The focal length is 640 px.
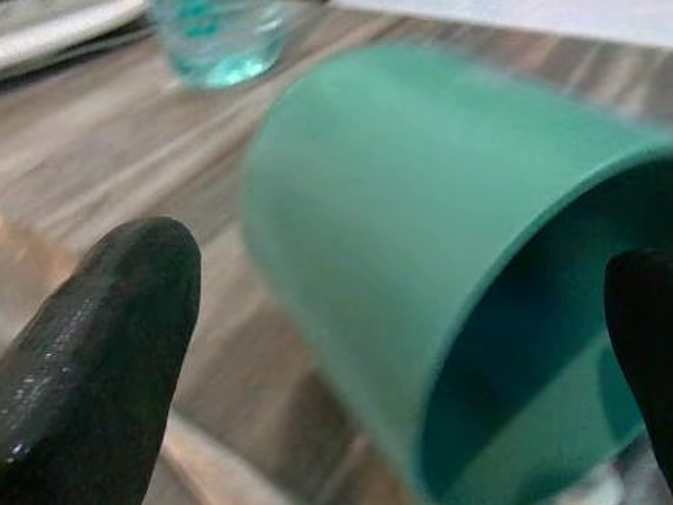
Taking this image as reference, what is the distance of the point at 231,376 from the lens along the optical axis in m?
0.179

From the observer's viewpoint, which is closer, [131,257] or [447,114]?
[131,257]

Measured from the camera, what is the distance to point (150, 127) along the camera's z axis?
32.1cm

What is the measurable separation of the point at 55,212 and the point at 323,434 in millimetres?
170

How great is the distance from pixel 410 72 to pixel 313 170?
1.18 inches

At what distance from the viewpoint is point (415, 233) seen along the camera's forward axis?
98mm

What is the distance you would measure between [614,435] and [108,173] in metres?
0.237

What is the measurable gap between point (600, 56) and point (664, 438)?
0.268 meters

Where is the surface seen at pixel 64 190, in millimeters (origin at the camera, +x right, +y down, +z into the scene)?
(-121, -28, 282)

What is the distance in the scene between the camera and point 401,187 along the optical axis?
0.105 metres

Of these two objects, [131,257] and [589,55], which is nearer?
[131,257]

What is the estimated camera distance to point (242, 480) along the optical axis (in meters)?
0.148

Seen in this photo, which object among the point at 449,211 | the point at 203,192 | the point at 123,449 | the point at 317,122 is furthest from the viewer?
the point at 203,192

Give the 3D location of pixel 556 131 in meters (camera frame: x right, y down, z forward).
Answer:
(0.035, -0.019, 0.098)

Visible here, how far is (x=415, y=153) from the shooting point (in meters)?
0.108

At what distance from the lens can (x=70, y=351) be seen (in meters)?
0.065

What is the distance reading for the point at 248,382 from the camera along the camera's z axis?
0.176 m

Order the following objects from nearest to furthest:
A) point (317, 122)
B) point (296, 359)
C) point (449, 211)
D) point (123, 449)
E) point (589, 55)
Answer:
point (123, 449)
point (449, 211)
point (317, 122)
point (296, 359)
point (589, 55)

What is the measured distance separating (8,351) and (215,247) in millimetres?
161

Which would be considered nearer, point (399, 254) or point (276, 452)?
point (399, 254)

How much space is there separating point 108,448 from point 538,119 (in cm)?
8.0

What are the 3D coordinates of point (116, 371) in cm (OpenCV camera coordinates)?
(-2.4, 1.3, 7.0)

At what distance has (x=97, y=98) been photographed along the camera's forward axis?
14.37 inches
